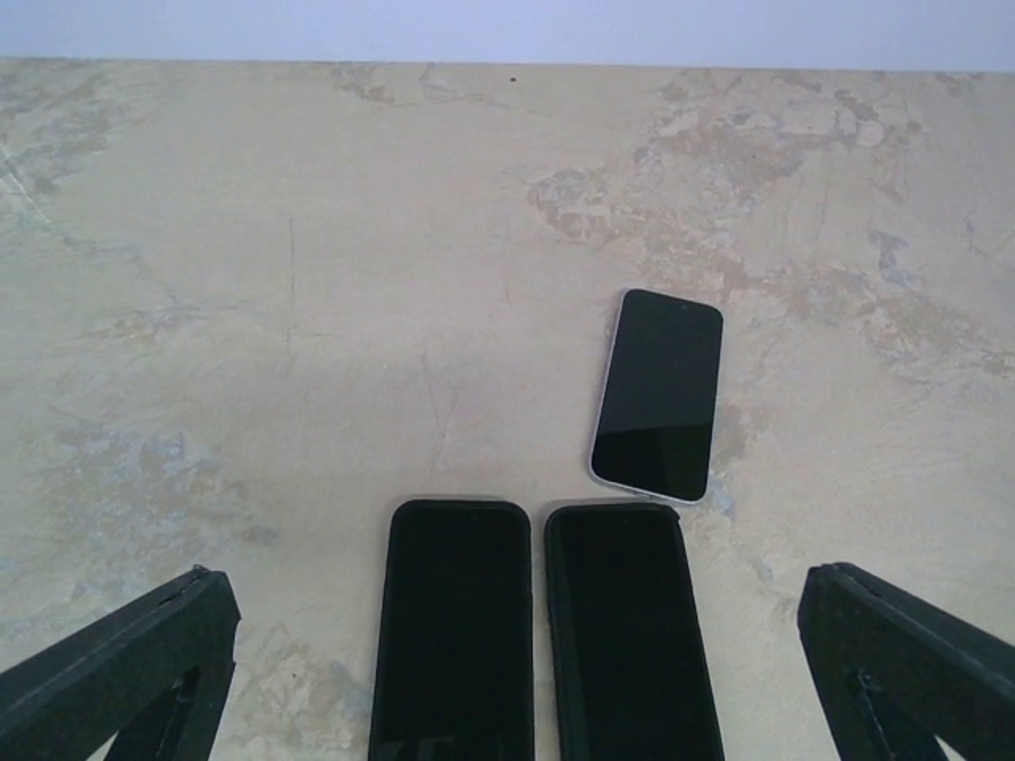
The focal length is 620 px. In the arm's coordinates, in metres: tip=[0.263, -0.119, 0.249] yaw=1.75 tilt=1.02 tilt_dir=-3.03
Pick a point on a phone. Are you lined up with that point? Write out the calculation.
Phone: pixel (658, 393)
Going straight down, the gripper lands at: (469, 719)
Error right in the image ≈ 0.114 m
Error up in the image ≈ 0.182 m
Image right, in the arm's axes = (cos(yaw), sin(yaw)) = (cos(1.75), sin(1.75)) = (-0.178, 0.984)
Image up, in the arm's axes = (-sin(yaw), cos(yaw)) = (-0.984, -0.178)
Move = error right * image right + error up * image up = 0.114 * (-0.178, 0.984) + 0.182 * (-0.984, -0.178) = (-0.199, 0.080) m
New position = tip + move = (0.263, -0.119) + (-0.199, 0.080) = (0.064, -0.039) m
Distance to move = sqrt((-0.199)^2 + 0.080^2) = 0.214 m
Lined up (within 0.02 m)? 0.214 >= 0.02, so no
